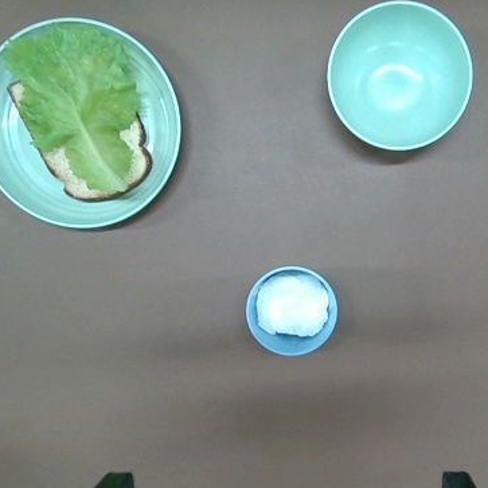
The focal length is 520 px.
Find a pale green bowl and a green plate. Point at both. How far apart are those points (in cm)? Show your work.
Pale green bowl: pixel (401, 71), depth ≈ 52.1 cm
Green plate: pixel (15, 166), depth ≈ 51.7 cm
Difference in the image plane ≈ 39.8 cm
Depth difference = 52.1 − 51.7 = 0.4 cm
Straight-line distance = √(difference in the image plane² + depth difference²) = √(39.8² + 0.4²) = 39.8 cm
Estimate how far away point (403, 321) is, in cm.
56.0
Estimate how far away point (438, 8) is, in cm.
52.3
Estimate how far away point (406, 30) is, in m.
0.50
